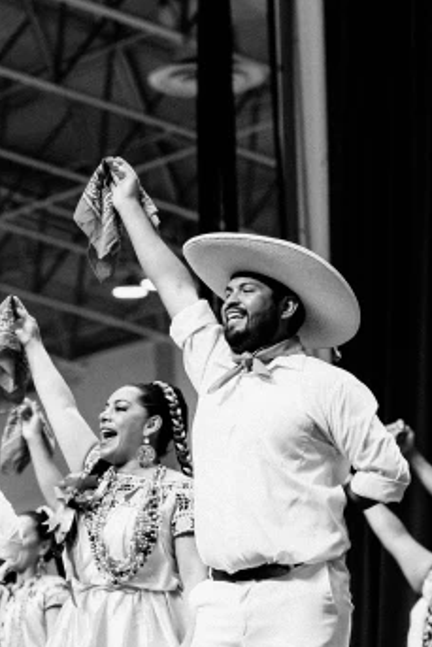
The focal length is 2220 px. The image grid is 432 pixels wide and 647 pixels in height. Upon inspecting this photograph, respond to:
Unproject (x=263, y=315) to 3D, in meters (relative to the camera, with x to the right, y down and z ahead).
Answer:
(0.10, -0.02, 4.56)

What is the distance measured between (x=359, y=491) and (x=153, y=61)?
1231cm

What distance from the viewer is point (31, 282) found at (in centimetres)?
2041

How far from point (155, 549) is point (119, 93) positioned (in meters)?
11.4

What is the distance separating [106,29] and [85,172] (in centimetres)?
196

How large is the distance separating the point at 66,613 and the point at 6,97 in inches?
473

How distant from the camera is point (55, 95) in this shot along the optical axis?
56.5 feet

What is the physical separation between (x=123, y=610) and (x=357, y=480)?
1303 mm

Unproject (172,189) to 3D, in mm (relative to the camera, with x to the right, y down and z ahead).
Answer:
(-358, -1105, 18289)

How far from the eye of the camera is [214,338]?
180 inches

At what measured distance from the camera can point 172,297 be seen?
4.59 meters

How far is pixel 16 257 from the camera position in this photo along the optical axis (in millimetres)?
20651

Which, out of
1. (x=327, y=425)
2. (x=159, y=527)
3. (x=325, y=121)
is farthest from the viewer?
(x=325, y=121)

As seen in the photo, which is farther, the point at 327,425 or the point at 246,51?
the point at 246,51

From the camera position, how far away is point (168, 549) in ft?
17.9

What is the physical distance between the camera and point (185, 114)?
16.8m

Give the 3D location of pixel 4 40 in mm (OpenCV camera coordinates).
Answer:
(-1564, -2096, 16364)

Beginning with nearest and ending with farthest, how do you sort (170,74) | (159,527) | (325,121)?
1. (159,527)
2. (325,121)
3. (170,74)

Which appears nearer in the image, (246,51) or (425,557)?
(425,557)

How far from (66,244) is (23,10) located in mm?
3271

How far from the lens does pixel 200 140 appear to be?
887cm

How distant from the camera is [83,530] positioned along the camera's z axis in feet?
18.1
